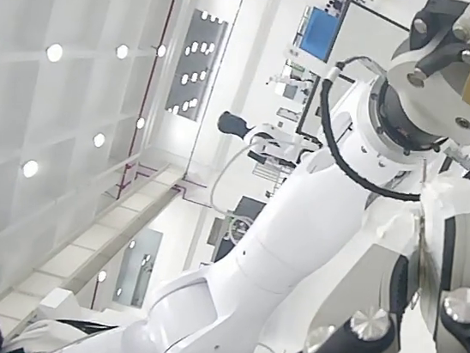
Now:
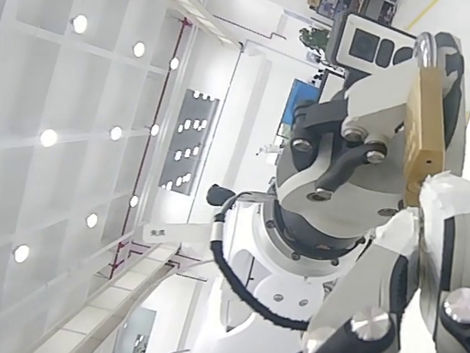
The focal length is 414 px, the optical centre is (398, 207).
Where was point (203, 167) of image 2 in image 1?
[210, 93]
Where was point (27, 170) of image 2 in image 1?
[34, 85]
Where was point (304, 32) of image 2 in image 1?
out of view
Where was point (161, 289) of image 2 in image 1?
[168, 212]
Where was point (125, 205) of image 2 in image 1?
[132, 127]
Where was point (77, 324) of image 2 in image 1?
[85, 242]
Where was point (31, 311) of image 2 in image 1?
[40, 227]
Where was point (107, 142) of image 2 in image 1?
[113, 60]
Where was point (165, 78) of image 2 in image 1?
out of view
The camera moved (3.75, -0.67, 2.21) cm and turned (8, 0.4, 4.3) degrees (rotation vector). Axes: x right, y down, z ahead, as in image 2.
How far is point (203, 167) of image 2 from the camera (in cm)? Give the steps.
Match in image 1: (210, 93)
Lens distortion: too large to triangulate
Depth by eye ≈ 716.0 cm
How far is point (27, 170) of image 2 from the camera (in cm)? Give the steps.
Match in image 1: (34, 85)
Lens distortion: too large to triangulate
Depth by eye ≈ 509.1 cm
